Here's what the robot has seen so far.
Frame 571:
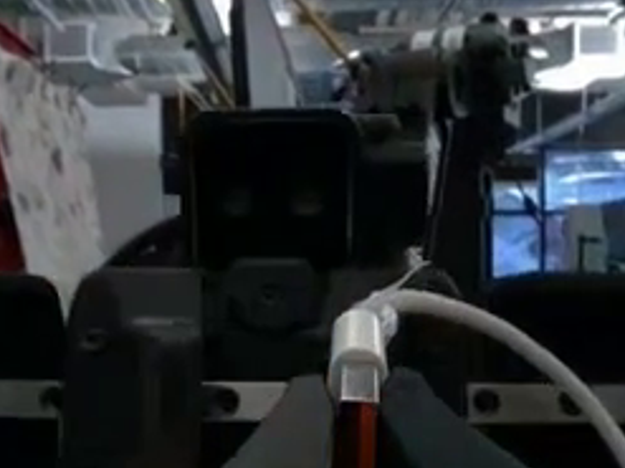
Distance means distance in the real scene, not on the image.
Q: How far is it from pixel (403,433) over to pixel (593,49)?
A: 569.3 centimetres
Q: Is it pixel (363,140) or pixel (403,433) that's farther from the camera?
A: pixel (363,140)
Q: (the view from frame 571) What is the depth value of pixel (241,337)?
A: 20.8 centimetres
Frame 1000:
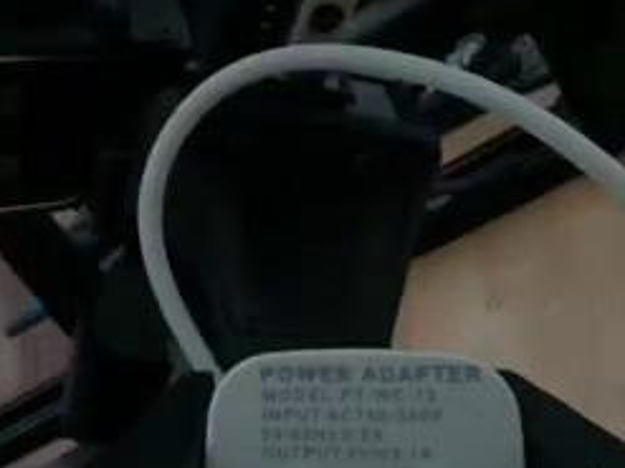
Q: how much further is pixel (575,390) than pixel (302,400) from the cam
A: 24.1 centimetres
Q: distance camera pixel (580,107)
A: 47.9 centimetres
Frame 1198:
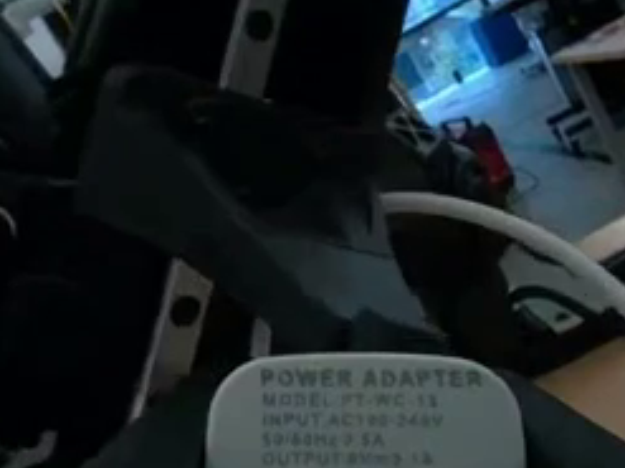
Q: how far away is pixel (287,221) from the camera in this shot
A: 12.9 centimetres
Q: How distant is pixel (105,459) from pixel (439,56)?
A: 495.3 centimetres
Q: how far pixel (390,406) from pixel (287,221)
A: 5.1 centimetres
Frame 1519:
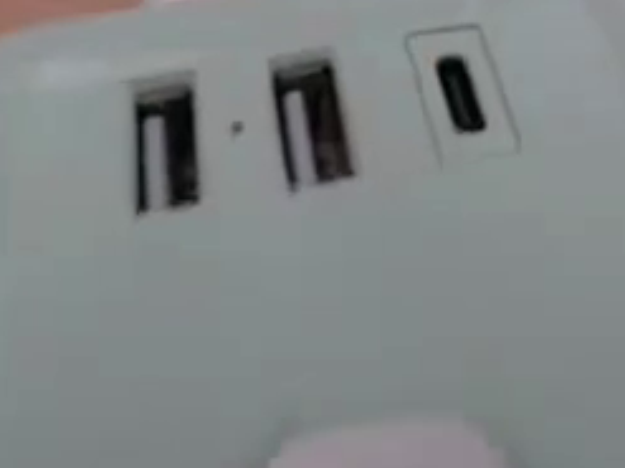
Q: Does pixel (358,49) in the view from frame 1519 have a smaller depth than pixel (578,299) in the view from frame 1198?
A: yes
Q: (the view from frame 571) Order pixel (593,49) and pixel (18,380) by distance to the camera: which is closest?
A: pixel (18,380)
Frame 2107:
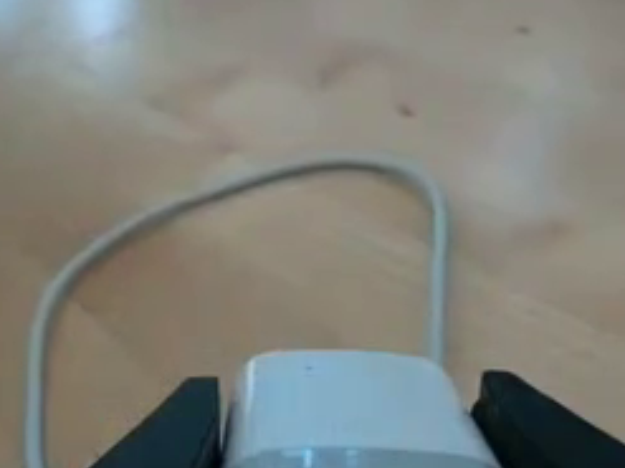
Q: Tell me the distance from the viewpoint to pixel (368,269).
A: 24.6 centimetres
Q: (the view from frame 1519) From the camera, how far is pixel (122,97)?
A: 6.8 centimetres
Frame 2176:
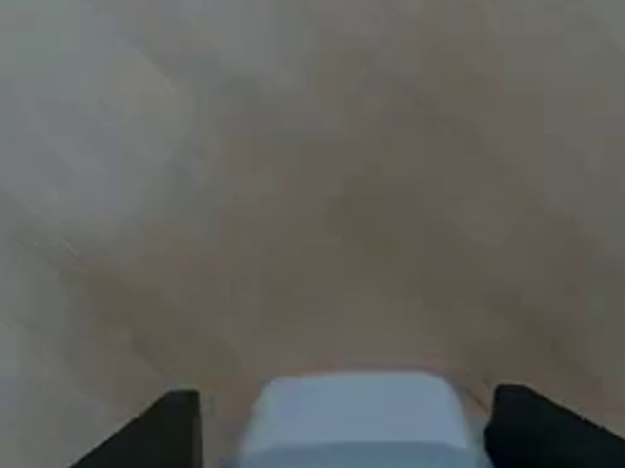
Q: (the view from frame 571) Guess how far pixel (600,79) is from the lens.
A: 546.0 centimetres
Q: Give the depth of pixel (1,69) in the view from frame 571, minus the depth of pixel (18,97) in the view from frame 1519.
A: 222.3 centimetres
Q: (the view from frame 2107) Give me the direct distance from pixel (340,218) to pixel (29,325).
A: 10.6 centimetres
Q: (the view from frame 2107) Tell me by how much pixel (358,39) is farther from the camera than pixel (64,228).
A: 7.1 centimetres
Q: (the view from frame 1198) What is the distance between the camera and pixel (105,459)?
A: 7.7 centimetres
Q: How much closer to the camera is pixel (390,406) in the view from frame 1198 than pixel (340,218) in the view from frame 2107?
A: 18.5 centimetres
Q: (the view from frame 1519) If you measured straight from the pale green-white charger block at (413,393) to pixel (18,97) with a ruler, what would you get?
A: 4.2 centimetres
